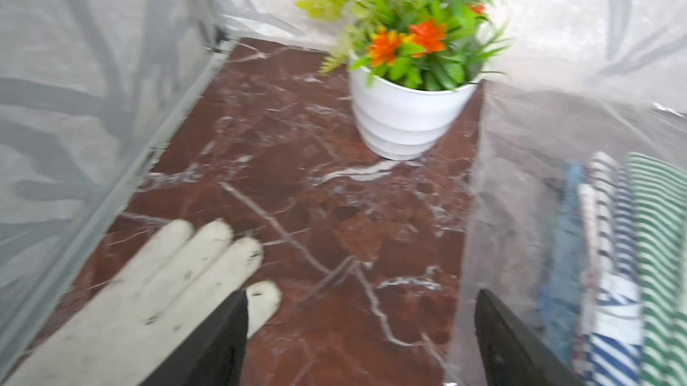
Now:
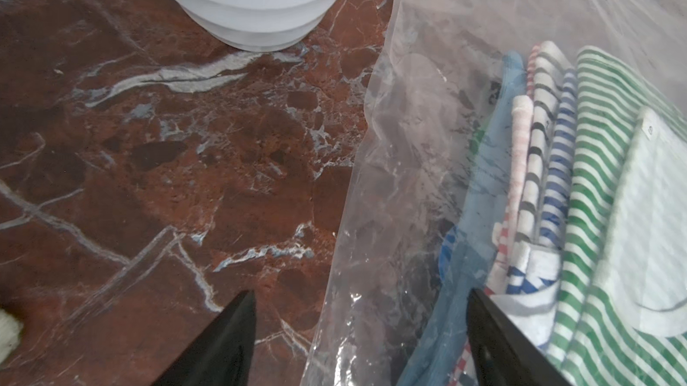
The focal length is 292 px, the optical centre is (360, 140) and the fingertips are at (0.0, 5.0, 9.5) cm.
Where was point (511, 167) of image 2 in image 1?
[584, 229]
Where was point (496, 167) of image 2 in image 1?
[574, 233]
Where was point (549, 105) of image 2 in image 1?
[608, 190]
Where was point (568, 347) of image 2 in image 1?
[665, 354]
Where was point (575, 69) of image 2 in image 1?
[625, 168]
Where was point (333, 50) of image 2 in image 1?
[442, 160]
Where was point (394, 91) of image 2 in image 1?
[488, 184]
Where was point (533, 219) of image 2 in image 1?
[610, 261]
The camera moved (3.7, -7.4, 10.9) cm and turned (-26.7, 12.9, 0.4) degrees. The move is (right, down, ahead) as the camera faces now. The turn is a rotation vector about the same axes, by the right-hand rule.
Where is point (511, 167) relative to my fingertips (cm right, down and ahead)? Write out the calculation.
Match in image 1: (584, 229)
Lens distortion: small
Without the rotation = (584, 229) rotated by (26.7, -12.9, -0.4) degrees = (489, 86)
Disparity in y = 86 - 167 = -81 px
Pixels from centre = 86 - 140 = -54 px
Depth = (focal length · move down - pixels from centre · move ahead) / disparity = (292 · (-7.4) - (-54) · 10.9) / (-81) = (-2160.8 - (-588.6)) / (-81) = -1572.2 / (-81) = 19.4 cm
Right of the camera = (x - centre x) · depth / focal length = (511 - 360) · 19.4 / 292 = 10.0 cm
Down from the camera = (y - centre y) · depth / focal length = (167 - 140) · 19.4 / 292 = 1.8 cm
From the fingertips = (right, down, depth) - fingertips = (10.0, 1.8, 19.4) - (0.0, 5.0, 9.5) = (10.0, -3.2, 9.9) cm
Between the fingers? no
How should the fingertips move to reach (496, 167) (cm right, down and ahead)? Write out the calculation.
Match in image 1: (574, 233)
Lens distortion: small
Without the rotation = (574, 233) rotated by (26.7, -12.9, -0.4) degrees = (481, 89)
Disparity in y = 89 - 167 = -78 px
Pixels from centre = 89 - 140 = -51 px
Depth = (focal length · move down - pixels from centre · move ahead) / disparity = (292 · (-7.4) - (-51) · 10.9) / (-78) = (-2160.8 - (-555.9)) / (-78) = -1604.9 / (-78) = 20.6 cm
Right of the camera = (x - centre x) · depth / focal length = (496 - 360) · 20.6 / 292 = 9.6 cm
Down from the camera = (y - centre y) · depth / focal length = (167 - 140) · 20.6 / 292 = 1.9 cm
From the fingertips = (right, down, depth) - fingertips = (9.6, 1.9, 20.6) - (0.0, 5.0, 9.5) = (9.6, -3.1, 11.1) cm
Between the fingers? no
